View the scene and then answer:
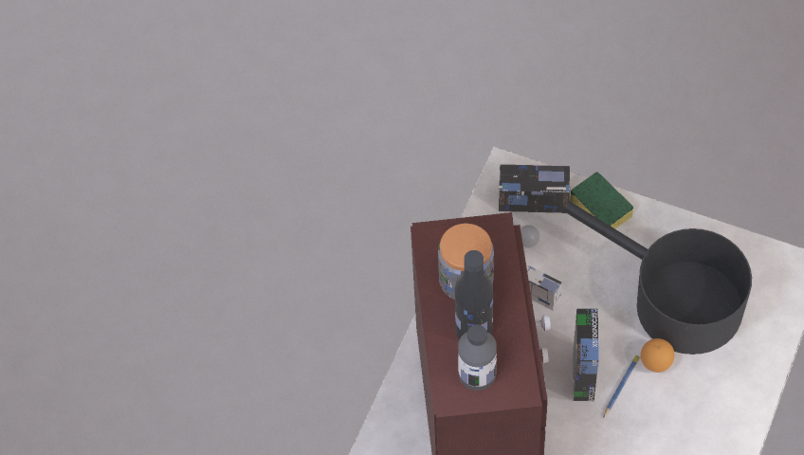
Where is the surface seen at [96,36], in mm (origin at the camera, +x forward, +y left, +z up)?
(4865, 756, 472)

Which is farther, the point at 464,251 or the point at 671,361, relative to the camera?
the point at 671,361

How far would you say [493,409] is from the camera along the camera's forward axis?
311.6 centimetres

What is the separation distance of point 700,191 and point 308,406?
104.8 cm

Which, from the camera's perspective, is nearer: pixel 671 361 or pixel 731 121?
pixel 671 361

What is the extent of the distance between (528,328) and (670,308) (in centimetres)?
50.7

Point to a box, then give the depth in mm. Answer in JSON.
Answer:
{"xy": [534, 188], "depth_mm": 3668}

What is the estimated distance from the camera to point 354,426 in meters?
4.296

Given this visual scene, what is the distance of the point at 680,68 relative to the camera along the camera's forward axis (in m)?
4.756

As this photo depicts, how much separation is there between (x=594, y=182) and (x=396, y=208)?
94.4 cm

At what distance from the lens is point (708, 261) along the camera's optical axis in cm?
363.6

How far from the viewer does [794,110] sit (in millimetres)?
4683

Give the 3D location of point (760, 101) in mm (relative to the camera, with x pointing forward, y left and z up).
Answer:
(4698, -856, 300)

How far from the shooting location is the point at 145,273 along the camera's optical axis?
451.2 centimetres

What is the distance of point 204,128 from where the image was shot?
4713mm

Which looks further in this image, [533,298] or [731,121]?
[731,121]

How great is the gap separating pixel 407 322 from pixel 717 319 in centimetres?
100.6

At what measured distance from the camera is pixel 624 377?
11.590ft
